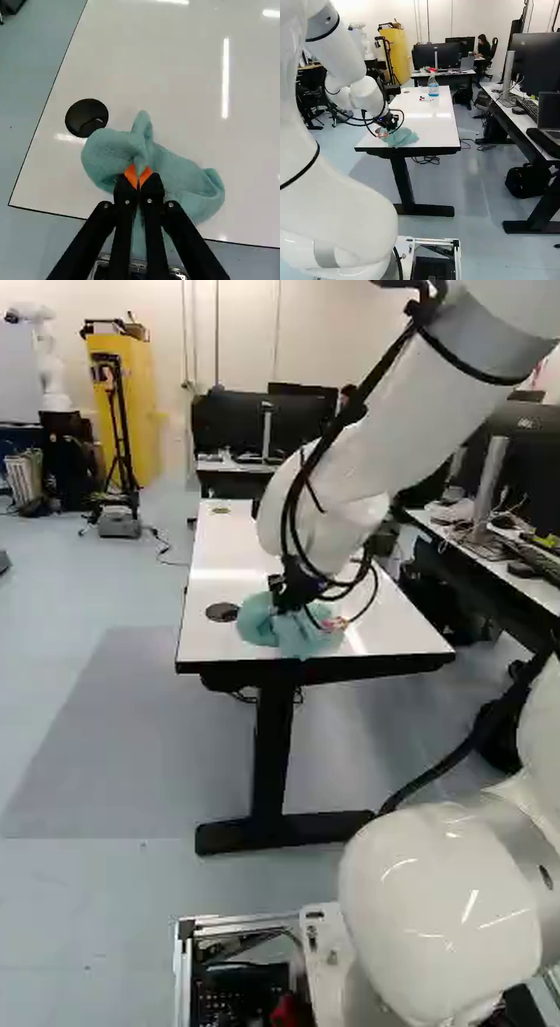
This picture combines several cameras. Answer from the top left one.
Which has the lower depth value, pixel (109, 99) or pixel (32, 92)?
Pixel (109, 99) is closest.
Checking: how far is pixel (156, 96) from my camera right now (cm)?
30.7 centimeters from the camera.
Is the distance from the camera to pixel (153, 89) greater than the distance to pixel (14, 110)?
No
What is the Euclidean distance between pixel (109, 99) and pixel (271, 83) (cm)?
Roughly 37.1 centimeters.
